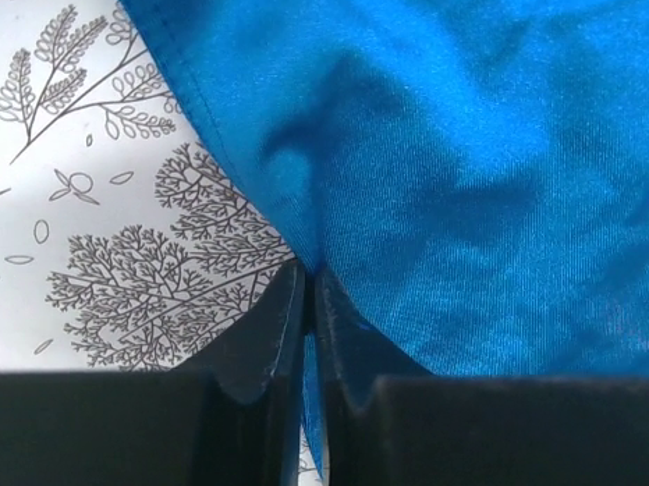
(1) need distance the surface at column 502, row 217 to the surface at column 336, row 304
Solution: 56 mm
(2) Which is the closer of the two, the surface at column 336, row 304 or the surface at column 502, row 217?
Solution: The surface at column 336, row 304
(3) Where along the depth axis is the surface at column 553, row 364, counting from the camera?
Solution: 167 mm
